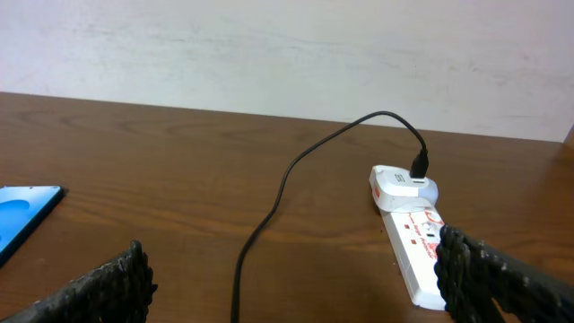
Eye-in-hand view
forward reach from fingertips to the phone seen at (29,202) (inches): 8.2
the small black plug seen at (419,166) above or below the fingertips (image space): above
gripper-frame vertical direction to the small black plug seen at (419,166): down
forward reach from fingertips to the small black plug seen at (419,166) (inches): 9.1
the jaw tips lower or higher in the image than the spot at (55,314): higher
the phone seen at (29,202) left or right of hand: left
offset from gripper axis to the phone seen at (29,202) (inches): 11.7 to the left and 4.4 down
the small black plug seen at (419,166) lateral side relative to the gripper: right
